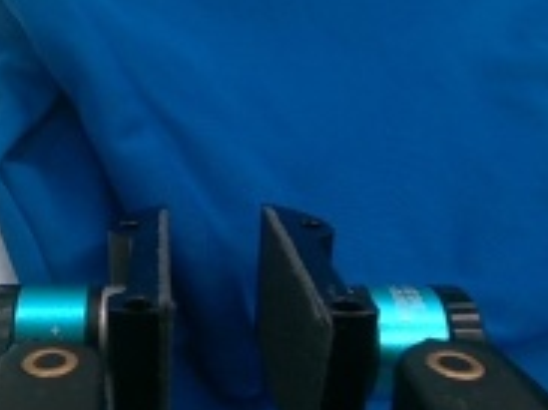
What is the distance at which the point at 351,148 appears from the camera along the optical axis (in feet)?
0.466

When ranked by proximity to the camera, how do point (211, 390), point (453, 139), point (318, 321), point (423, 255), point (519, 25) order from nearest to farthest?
point (318, 321) < point (211, 390) < point (423, 255) < point (453, 139) < point (519, 25)

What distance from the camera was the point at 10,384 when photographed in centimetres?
6.2

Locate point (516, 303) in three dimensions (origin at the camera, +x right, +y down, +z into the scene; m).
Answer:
(0.043, 0.018, 0.127)

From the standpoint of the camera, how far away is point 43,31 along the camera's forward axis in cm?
11.7

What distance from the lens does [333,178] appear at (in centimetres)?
13.5

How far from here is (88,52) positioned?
11.7 cm

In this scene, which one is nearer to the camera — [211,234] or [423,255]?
[211,234]

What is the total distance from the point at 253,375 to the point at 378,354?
0.089ft

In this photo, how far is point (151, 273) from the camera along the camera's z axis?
3.14 inches

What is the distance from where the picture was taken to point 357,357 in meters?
0.079

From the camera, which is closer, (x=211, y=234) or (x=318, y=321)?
(x=318, y=321)

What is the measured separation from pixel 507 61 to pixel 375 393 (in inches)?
4.51

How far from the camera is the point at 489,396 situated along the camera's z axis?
0.068 m

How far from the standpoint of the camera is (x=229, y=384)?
0.100 m

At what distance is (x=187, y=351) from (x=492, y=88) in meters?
0.102

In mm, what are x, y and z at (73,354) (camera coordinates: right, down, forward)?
(-22, 16, 68)

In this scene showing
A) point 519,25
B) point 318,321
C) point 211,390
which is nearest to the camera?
point 318,321

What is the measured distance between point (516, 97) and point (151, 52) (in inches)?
3.40

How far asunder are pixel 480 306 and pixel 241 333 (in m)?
0.047

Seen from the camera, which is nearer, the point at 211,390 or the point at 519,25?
the point at 211,390

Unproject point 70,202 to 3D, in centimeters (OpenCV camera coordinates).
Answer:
(-3.5, -0.1, 11.0)

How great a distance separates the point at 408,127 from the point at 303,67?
2.6 centimetres
